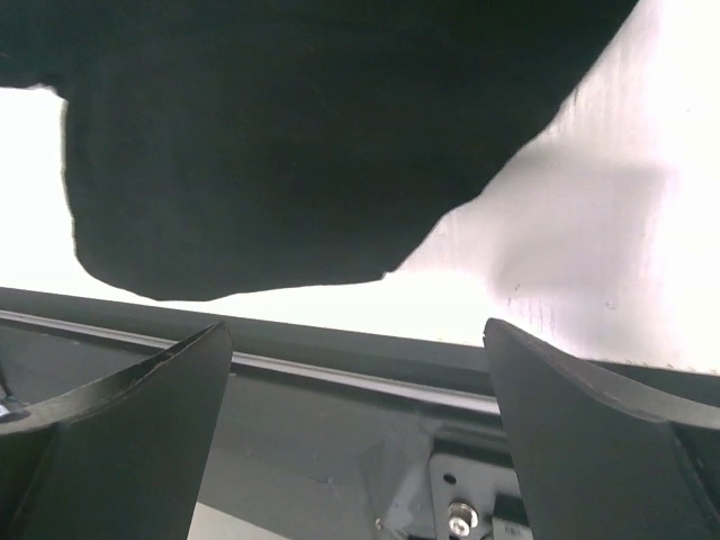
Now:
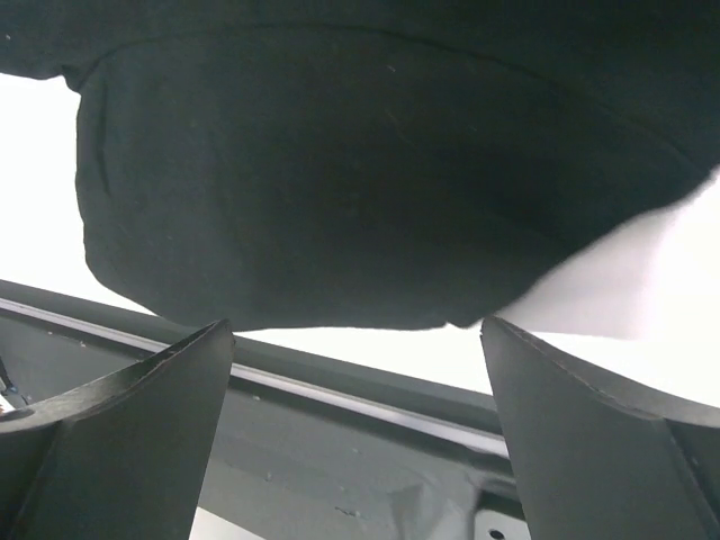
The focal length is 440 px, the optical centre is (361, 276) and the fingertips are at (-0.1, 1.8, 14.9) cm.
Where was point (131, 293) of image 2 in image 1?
[114, 277]
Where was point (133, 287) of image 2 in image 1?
[116, 271]
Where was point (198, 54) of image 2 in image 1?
[159, 54]
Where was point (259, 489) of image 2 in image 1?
[239, 468]
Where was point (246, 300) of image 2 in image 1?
[212, 271]
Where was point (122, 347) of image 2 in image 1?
[114, 342]
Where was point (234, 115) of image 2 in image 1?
[193, 104]
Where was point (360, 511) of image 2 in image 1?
[332, 477]
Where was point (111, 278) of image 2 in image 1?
[97, 266]
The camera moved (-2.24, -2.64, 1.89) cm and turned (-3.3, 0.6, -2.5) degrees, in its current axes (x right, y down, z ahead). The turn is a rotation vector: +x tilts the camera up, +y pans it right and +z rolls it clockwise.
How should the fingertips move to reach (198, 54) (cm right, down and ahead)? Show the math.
In image 1: (159, 54)
Lens distortion: small
With the camera's turn undone = (159, 54) rotated by (3.3, -0.6, 2.5) degrees = (158, 11)
Parallax in y = 11 - 54 = -43 px
Pixels from centre = 11 - 276 = -265 px
Depth = (focal length · move down - pixels from centre · move ahead) / parallax = (440 · (-2.64) - (-265) · 1.89) / (-43) = (-1161.6 - (-500.85)) / (-43) = -660.75 / (-43) = 15.4 cm
Right of the camera = (x - centre x) · depth / focal length = (198 - 361) · 15.4 / 440 = -5.7 cm
Down from the camera = (y - centre y) · depth / focal length = (54 - 276) · 15.4 / 440 = -7.8 cm
From the fingertips = (right, down, depth) - fingertips = (-5.7, -7.8, 15.4) - (-0.1, 1.8, 14.9) = (-5.6, -9.6, 0.5) cm
Between the fingers? no
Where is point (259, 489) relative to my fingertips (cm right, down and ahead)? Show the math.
In image 1: (239, 468)
Lens distortion: small
With the camera's turn undone = (239, 468) rotated by (3.3, -0.6, 2.5) degrees = (229, 434)
Parallax in y = 434 - 489 = -55 px
Pixels from centre = 434 - 276 = 158 px
Depth = (focal length · move down - pixels from centre · move ahead) / parallax = (440 · (-2.64) - 158 · 1.89) / (-55) = (-1161.6 - 298.62) / (-55) = -1460.22 / (-55) = 26.5 cm
Right of the camera ≈ -6.2 cm
Down from the camera ≈ 13.0 cm
From the fingertips = (right, down, depth) - fingertips = (-6.2, 13.0, 26.5) - (-0.1, 1.8, 14.9) = (-6.1, 11.2, 11.6) cm
Between the fingers? no
